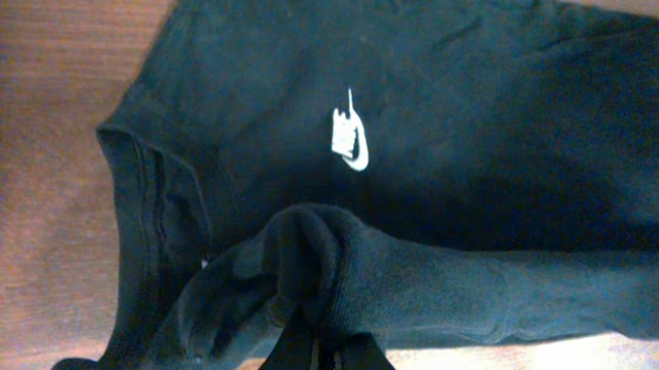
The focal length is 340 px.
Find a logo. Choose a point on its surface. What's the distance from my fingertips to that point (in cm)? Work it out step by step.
Where the fingertips would meet: pixel (327, 303), depth: about 9.5 cm
Logo: pixel (348, 126), depth: about 21.2 cm
Ahead = object depth - fingertip depth = 21.2 - 9.5 = 11.7 cm
Right of the fingertips: about 1.2 cm
Down from the fingertips: about -7.1 cm
Straight-line distance = sqrt(ahead^2 + right^2 + down^2) = sqrt(11.7^2 + 1.2^2 + (-7.1)^2) = 13.7 cm
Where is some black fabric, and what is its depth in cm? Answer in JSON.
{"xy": [477, 245], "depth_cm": 22.1}
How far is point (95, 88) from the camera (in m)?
0.190
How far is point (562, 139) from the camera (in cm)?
24.3
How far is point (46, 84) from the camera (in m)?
0.186
